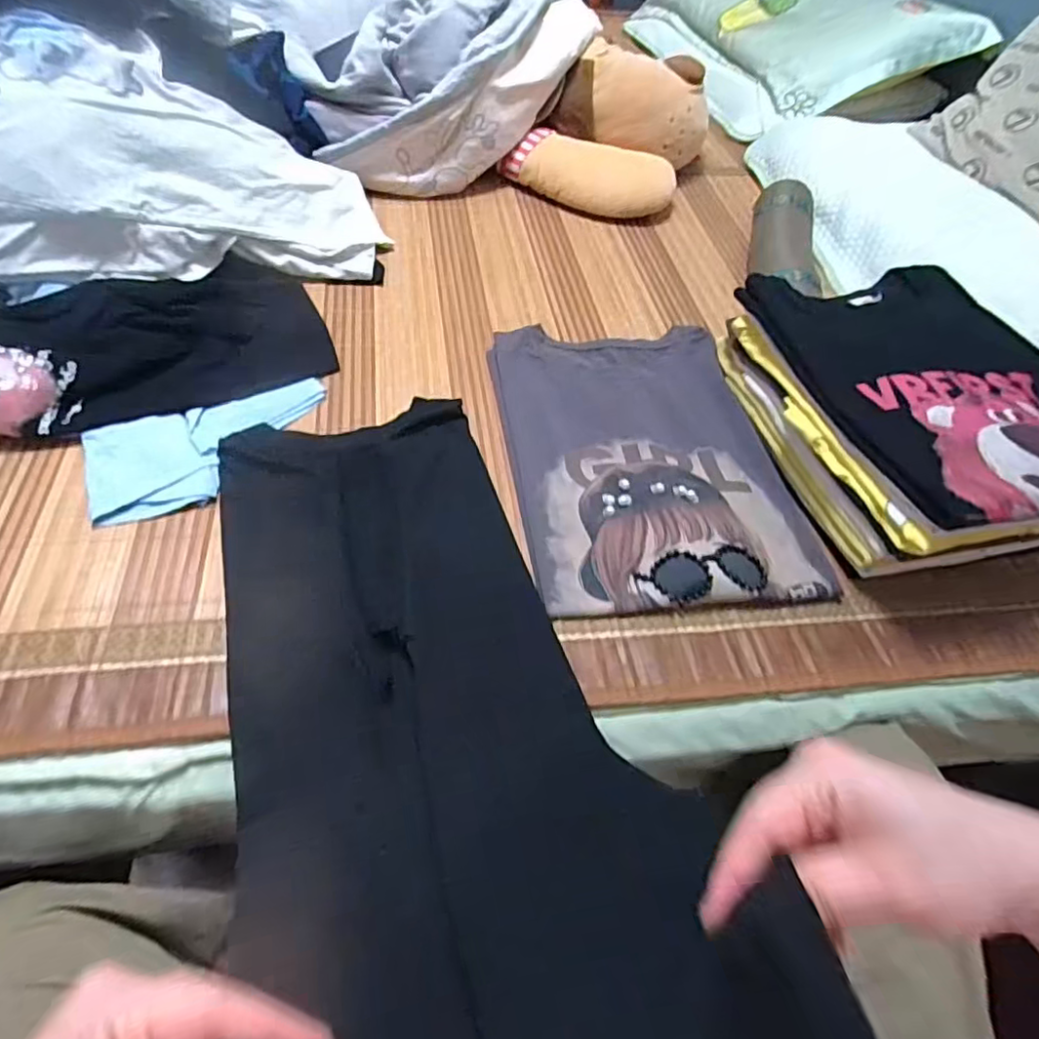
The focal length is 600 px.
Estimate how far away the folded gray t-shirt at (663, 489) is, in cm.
63.9
